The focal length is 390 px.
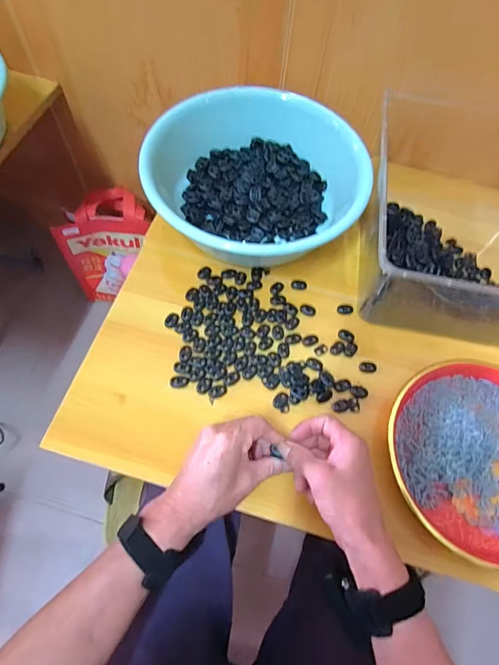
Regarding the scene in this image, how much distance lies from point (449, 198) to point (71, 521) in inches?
38.52

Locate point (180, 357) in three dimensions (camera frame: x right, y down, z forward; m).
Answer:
(-0.085, 0.030, 0.478)

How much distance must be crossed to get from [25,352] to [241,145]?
747 millimetres

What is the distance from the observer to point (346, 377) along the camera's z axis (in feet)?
1.589

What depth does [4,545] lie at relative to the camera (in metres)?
0.765

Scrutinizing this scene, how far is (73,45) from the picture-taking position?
599 millimetres

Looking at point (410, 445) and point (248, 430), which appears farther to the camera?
point (410, 445)

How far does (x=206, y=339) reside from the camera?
49.3 cm

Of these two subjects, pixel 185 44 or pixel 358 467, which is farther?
pixel 185 44

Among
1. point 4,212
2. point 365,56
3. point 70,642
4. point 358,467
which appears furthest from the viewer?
point 4,212

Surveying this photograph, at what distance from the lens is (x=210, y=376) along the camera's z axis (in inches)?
18.64

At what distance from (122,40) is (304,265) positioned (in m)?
0.434

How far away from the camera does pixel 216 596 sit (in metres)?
0.431

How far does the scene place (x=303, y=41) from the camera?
52.0cm

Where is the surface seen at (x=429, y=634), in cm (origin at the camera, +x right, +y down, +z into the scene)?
(14.5, 24.4, 31.4)

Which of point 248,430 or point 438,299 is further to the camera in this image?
point 438,299

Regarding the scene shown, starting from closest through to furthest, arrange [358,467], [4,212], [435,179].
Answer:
[358,467] → [435,179] → [4,212]

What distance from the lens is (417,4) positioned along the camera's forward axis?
0.474 metres

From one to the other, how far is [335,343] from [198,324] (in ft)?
0.586

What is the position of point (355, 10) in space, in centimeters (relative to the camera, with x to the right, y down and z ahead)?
(13.2, -40.0, 48.3)

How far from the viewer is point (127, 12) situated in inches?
21.48

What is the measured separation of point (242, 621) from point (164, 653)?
17.69 inches

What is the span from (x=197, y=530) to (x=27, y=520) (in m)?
0.629
